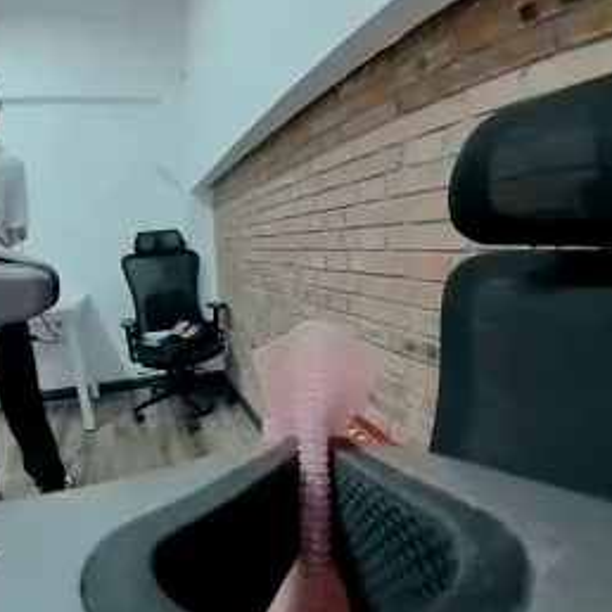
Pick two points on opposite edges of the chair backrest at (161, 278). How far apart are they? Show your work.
True size: about 49.4 cm
Endpoints: (129, 286), (199, 270)
Size in pixels = sqrt((199 - 129)^2 + (286 - 270)^2) = 72 px
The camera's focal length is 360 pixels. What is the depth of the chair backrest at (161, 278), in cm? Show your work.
Depth = focal length * true size / size in pixels = 360 * 49.4 / 72 = 247.0 cm
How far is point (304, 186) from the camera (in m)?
1.206
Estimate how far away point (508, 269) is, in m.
0.472
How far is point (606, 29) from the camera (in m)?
0.361
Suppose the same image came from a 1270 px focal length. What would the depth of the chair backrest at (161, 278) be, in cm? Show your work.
Depth = focal length * true size / size in pixels = 1270 * 49.4 / 72 = 871.4 cm
